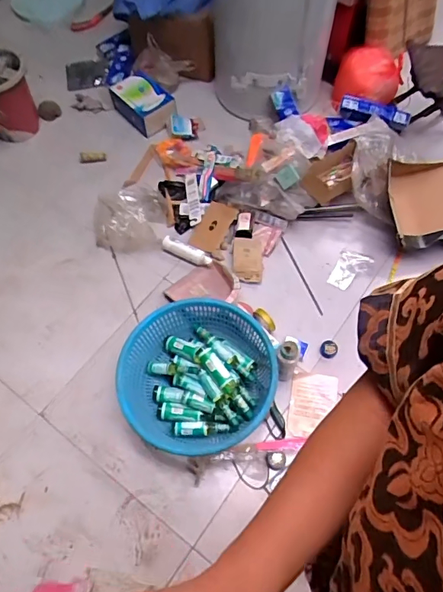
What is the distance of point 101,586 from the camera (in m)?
1.109

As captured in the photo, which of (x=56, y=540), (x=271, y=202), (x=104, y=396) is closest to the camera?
(x=56, y=540)

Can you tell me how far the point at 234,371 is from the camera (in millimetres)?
1289

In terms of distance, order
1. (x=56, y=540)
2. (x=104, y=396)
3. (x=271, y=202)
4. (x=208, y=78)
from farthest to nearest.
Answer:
1. (x=208, y=78)
2. (x=271, y=202)
3. (x=104, y=396)
4. (x=56, y=540)

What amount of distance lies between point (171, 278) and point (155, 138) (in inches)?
21.57

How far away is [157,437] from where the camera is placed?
1196 millimetres

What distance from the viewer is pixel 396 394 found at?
0.322m

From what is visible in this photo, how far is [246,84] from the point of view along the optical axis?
1569 mm

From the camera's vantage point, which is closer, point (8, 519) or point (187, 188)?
point (8, 519)

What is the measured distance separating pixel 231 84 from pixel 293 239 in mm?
579

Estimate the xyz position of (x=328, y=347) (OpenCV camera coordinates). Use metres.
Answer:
(0.337, 0.163, 1.414)

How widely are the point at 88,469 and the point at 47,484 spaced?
0.391ft

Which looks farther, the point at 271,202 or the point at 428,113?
the point at 428,113

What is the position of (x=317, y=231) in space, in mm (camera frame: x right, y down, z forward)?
(350, -235, 1635)

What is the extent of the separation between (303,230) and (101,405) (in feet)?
2.984

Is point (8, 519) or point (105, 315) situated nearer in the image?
point (8, 519)

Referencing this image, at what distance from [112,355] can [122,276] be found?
272 millimetres

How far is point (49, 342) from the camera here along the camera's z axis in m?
1.418

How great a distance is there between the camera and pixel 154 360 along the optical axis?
4.441 ft

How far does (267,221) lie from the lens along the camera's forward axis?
1.590 m

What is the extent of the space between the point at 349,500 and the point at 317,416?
1027 mm

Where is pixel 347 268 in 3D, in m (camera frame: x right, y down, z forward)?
(0.431, -0.093, 1.536)

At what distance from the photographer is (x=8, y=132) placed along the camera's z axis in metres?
1.611
